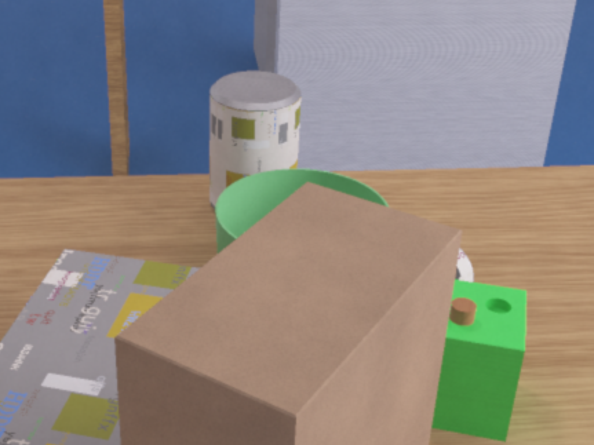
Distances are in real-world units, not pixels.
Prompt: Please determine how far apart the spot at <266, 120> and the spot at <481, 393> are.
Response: 284 millimeters.

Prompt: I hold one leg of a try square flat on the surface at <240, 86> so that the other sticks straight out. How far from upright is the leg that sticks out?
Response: 0 deg.

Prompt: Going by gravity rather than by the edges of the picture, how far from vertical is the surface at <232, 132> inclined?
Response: 0 deg.

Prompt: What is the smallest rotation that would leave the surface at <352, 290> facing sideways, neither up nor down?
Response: 90 deg.

